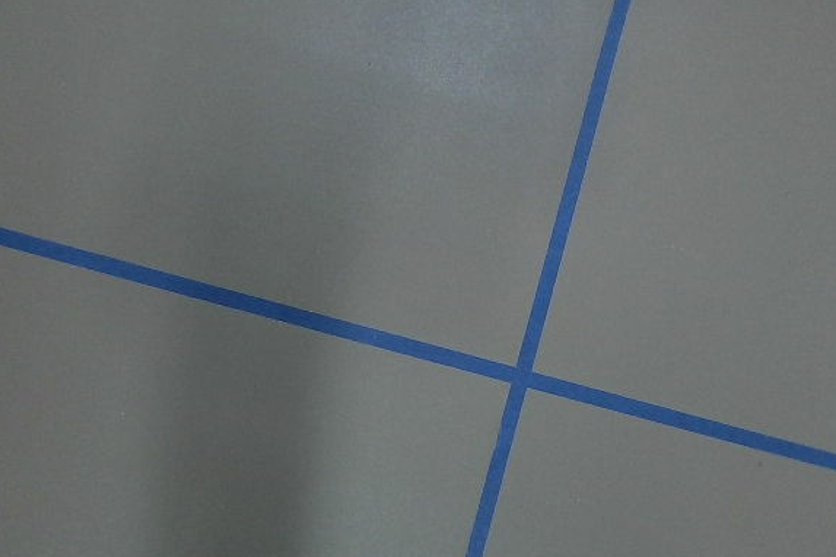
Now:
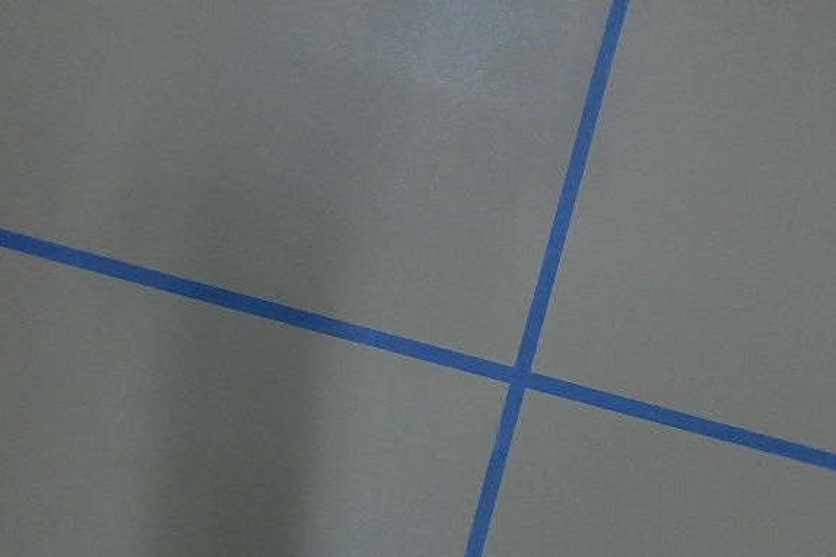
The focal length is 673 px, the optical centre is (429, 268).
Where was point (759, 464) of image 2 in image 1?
[759, 464]
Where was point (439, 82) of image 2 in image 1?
[441, 82]
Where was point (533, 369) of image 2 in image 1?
[534, 369]
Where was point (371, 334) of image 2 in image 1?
[372, 334]
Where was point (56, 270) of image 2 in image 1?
[58, 270]
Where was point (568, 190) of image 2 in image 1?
[569, 190]
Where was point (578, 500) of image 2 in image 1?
[579, 500]
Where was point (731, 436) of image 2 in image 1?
[732, 436]
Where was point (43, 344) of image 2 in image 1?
[45, 344]
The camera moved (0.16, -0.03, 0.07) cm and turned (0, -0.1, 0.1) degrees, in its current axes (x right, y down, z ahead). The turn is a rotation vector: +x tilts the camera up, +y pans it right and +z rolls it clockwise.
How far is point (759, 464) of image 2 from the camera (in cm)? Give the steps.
Same point in image 1: (759, 464)
Lens distortion: small
Corrected for the turn = (759, 464) rotated by (0, 0.1, -0.1) degrees = (761, 464)
Parallax in x = 761 - 759 = 2 px, too small to triangulate
Depth by eye: about 42.2 cm
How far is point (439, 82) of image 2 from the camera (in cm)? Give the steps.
Same point in image 1: (441, 82)
Lens distortion: small
Corrected for the turn = (441, 82) rotated by (0, 0.1, -0.1) degrees = (442, 82)
Parallax in x = 442 - 439 = 3 px, too small to triangulate
Depth by eye: about 40.9 cm
